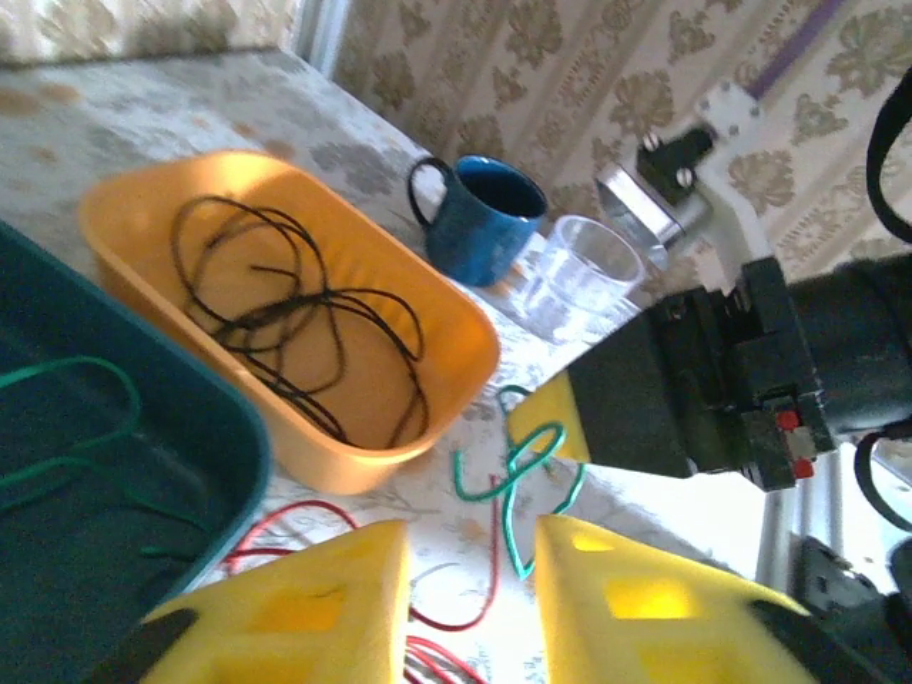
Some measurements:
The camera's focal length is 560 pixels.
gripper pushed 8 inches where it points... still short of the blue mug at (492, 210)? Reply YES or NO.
YES
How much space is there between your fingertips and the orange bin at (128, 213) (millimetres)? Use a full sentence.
The separation between the fingertips and the orange bin at (128, 213) measures 340 millimetres.
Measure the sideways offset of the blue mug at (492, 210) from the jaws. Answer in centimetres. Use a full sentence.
The side offset from the fingertips to the blue mug at (492, 210) works out to 2.2 centimetres to the right.
